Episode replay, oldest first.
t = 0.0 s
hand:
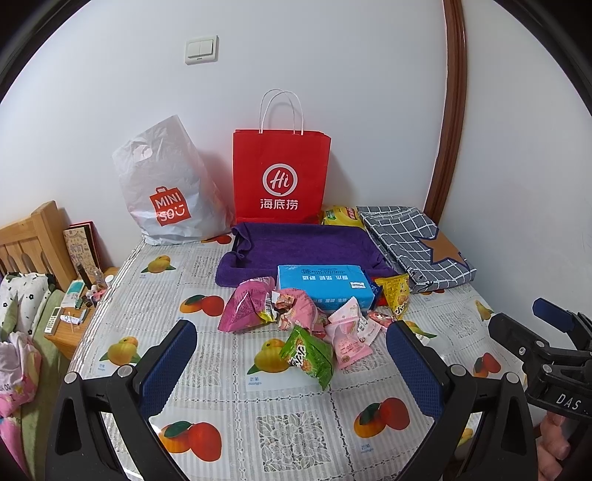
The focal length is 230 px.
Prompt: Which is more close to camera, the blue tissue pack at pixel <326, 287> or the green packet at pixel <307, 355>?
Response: the green packet

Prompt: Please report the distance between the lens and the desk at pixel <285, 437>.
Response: 208 mm

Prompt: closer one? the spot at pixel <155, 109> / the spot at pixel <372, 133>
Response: the spot at pixel <155, 109>

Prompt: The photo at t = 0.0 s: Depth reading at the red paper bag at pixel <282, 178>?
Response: 532 mm

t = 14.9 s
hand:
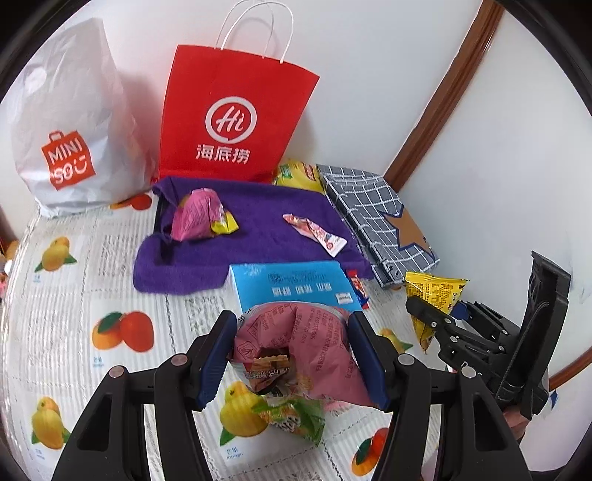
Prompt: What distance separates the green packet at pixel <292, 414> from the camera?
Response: 168 mm

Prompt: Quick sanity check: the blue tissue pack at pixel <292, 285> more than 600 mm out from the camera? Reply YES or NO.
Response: NO

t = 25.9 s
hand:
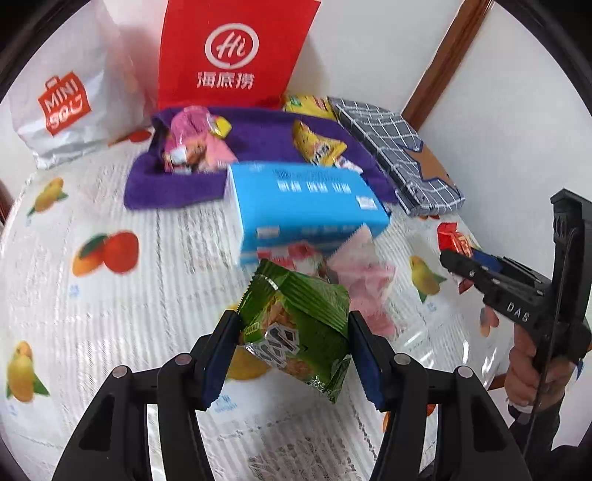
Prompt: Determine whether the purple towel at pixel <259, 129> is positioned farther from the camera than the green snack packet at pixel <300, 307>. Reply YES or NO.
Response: YES

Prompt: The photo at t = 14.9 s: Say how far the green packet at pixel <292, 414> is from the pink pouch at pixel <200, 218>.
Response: 259 mm

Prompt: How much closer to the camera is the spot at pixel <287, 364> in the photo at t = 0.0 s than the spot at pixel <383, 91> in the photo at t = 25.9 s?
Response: 189 mm

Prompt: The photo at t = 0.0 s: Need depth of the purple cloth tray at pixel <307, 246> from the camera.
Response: 569 mm

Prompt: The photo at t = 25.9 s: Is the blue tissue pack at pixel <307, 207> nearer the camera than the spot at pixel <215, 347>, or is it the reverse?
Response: the spot at pixel <215, 347>

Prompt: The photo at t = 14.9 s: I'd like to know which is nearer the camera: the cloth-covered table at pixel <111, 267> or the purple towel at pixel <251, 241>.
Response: the cloth-covered table

